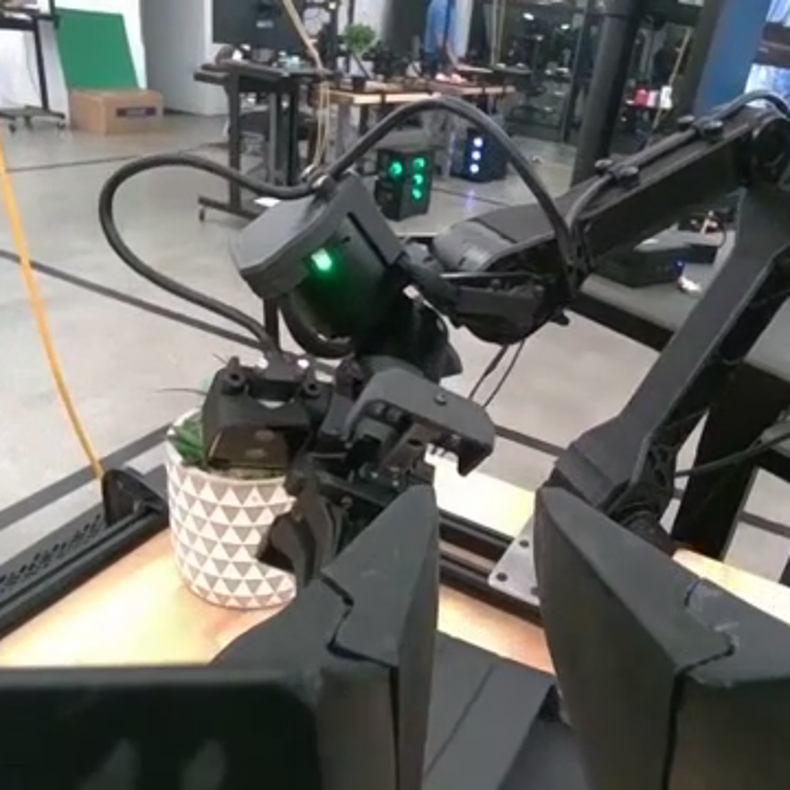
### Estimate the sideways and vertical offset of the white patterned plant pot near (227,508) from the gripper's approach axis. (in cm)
Move the gripper 16.1 centimeters to the left and 19.7 centimeters down.

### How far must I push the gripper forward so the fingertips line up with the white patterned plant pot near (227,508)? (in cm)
The white patterned plant pot near (227,508): 36.9 centimeters.

